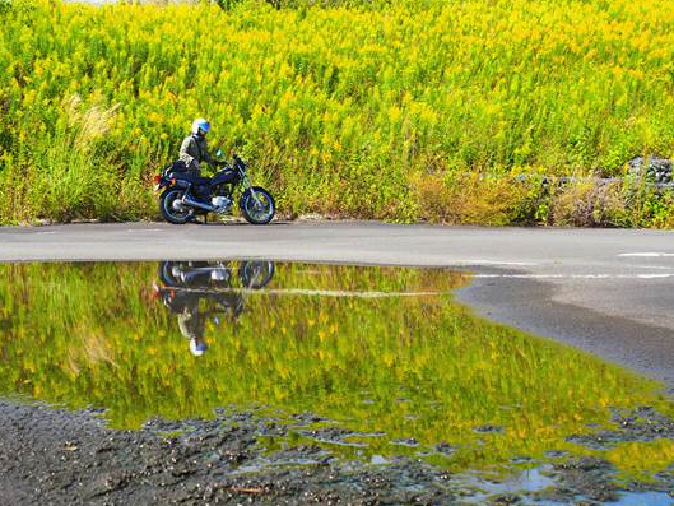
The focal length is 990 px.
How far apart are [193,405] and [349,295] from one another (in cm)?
359

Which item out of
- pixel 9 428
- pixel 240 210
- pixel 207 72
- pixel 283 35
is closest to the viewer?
pixel 9 428

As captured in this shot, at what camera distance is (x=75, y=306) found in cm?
702

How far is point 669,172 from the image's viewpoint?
17.1 metres

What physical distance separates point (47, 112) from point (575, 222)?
1099 cm

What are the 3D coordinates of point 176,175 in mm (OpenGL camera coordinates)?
(-2752, 1333, -16963)

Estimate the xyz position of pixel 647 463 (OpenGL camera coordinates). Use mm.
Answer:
(1057, -715, -3334)

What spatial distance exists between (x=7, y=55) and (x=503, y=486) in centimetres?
2314

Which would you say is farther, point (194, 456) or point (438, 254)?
point (438, 254)

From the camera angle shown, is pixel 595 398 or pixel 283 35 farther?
pixel 283 35

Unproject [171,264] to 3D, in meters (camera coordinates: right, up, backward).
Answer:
(-1.67, -0.12, -10.00)

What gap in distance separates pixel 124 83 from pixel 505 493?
69.9ft

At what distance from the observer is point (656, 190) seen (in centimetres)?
1672

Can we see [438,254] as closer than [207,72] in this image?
Yes

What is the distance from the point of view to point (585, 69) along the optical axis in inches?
1056

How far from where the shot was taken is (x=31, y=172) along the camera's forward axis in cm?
1837

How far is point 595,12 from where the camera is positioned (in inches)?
1332

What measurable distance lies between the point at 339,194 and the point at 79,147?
5.04 m

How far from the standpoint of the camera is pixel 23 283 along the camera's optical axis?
846cm

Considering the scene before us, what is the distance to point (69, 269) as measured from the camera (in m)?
9.60

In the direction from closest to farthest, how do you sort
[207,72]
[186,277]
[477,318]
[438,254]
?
1. [477,318]
2. [186,277]
3. [438,254]
4. [207,72]

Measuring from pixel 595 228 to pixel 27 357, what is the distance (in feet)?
39.8

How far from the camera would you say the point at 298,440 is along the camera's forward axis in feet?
11.9
